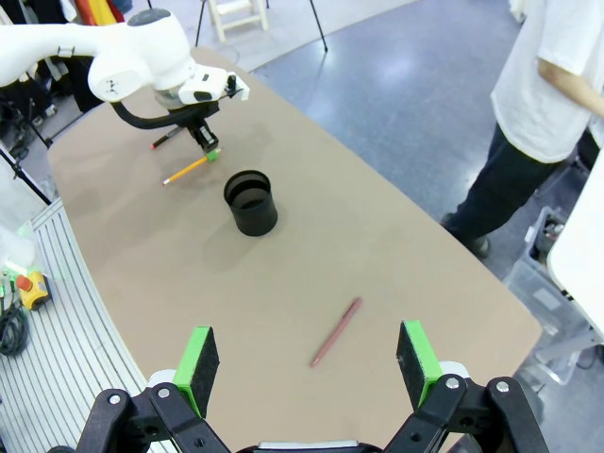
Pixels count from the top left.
Q: Which one is closer to the lens, the dark red pen at (337, 332) or the spot at pixel (359, 178), in this image?
A: dark red pen at (337, 332)
Q: Would the spot at pixel (243, 60) be farther from the viewpoint than the spot at pixel (493, 346)? Yes or no?
A: yes
Q: How far is the spot at pixel (58, 213) from where the picture was taken? Give it in centimetres. Digits only.
A: 86.4
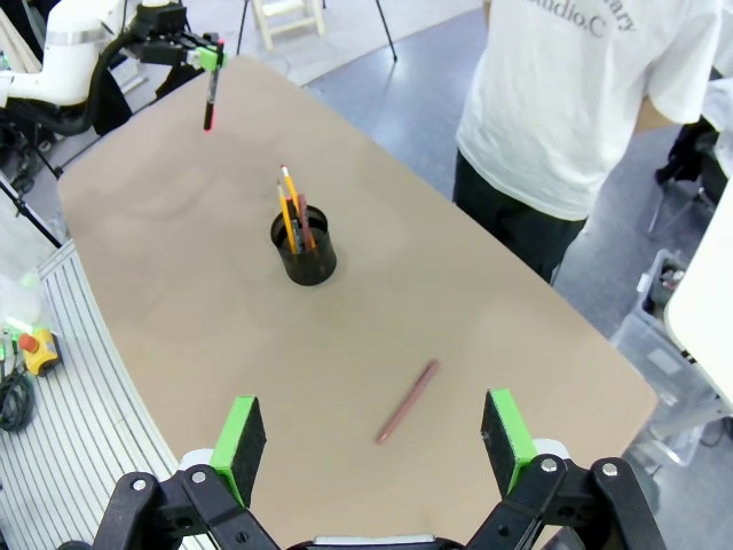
Q: Which one is closer to the lens, the spot at pixel (636, 218) or the pen holder at (307, 256), in this image?
A: pen holder at (307, 256)
Q: Would the spot at pixel (435, 141) be farther from the viewpoint than the spot at pixel (444, 418)? Yes or no?
A: yes
Q: How far is the dark red pen at (409, 401) from where the picture was taken? Give it in centimetres. Digits only.
A: 54.4
